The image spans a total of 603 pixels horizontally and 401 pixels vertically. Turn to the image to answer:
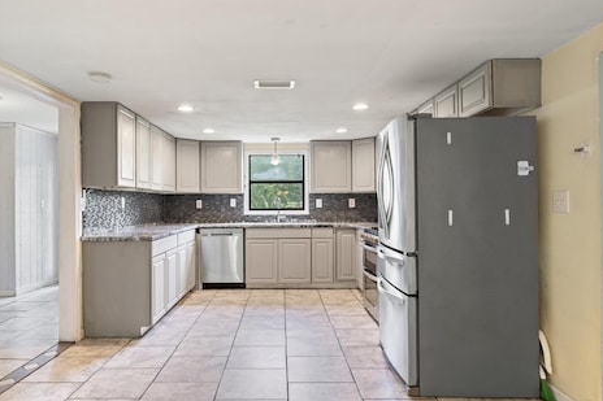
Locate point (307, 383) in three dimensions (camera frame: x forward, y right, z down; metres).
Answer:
(2.77, 0.03, 1.16)

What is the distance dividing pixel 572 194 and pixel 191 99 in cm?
282

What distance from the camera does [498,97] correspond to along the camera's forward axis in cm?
282

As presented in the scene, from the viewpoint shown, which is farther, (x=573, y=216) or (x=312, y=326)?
(x=312, y=326)

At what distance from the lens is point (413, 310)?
268 centimetres

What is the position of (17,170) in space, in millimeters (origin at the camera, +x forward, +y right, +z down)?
(5073, -3438, -361)

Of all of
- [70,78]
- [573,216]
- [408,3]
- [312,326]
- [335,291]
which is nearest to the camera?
[408,3]

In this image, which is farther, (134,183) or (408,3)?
(134,183)

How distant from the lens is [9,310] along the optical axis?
4462 mm

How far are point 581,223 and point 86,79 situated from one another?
324 cm

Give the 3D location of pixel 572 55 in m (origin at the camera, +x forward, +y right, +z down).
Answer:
(2.57, 1.48, -0.80)

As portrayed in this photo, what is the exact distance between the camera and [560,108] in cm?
266

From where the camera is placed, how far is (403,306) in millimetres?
2755

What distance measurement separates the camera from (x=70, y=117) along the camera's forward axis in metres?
3.64

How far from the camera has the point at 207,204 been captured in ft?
21.0

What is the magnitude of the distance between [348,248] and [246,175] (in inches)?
74.0

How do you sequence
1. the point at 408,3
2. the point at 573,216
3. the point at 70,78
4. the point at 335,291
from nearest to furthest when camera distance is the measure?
the point at 408,3, the point at 573,216, the point at 70,78, the point at 335,291

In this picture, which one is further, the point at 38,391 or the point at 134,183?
the point at 134,183

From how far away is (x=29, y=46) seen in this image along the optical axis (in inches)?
94.1

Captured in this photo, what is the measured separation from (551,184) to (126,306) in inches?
129

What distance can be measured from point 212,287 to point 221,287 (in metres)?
0.12

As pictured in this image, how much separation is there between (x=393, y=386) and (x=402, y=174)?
52.3 inches

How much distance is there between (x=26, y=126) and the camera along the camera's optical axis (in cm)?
523
